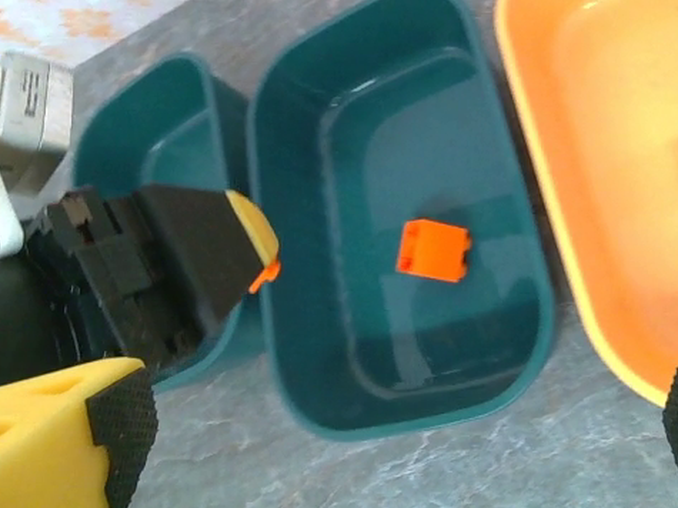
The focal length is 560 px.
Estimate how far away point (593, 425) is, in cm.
28.2
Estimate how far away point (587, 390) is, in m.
0.288
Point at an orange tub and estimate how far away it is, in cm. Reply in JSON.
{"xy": [630, 52], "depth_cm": 31.7}
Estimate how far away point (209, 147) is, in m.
0.474
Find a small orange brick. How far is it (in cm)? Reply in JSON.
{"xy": [433, 249], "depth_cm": 32.0}
